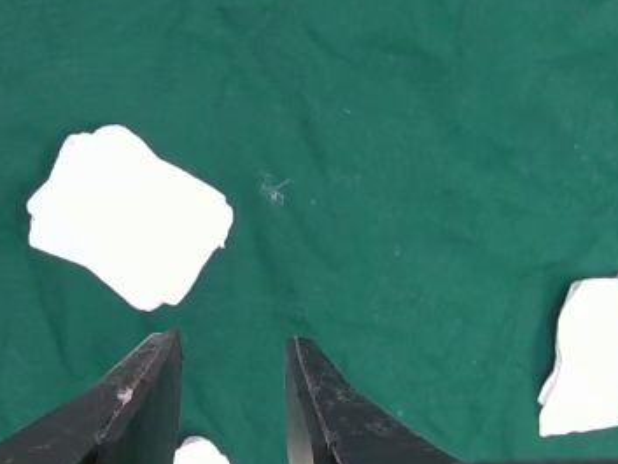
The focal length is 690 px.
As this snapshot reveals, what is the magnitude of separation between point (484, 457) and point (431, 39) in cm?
20.4

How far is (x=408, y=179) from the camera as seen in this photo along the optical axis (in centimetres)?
30.8

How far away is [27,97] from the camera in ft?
0.815

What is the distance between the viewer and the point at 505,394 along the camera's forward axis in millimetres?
344

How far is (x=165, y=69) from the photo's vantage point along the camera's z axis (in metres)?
0.264

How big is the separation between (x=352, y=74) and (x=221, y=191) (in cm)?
7.4

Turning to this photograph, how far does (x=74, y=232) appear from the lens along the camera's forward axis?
0.258m

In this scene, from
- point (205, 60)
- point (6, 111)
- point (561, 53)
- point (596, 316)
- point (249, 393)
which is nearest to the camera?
point (6, 111)

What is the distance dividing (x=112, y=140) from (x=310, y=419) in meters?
0.191

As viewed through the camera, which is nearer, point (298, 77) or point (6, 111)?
point (6, 111)

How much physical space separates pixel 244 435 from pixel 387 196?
0.403ft

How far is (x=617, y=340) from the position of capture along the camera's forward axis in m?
0.360

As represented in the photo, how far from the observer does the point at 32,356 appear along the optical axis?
0.263 metres

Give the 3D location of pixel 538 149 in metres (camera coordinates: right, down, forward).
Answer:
(0.106, -0.038, 0.328)

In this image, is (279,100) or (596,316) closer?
(279,100)

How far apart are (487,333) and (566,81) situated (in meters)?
0.122

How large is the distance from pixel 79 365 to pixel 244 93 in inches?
5.05

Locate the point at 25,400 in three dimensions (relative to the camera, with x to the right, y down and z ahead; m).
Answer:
(-0.114, 0.068, 0.264)

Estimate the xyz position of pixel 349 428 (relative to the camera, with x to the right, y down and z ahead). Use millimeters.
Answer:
(5, 26, 90)

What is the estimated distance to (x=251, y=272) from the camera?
11.37 inches

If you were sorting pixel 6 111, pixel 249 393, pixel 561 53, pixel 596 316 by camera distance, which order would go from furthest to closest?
pixel 596 316 → pixel 561 53 → pixel 249 393 → pixel 6 111

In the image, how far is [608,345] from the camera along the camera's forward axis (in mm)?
359
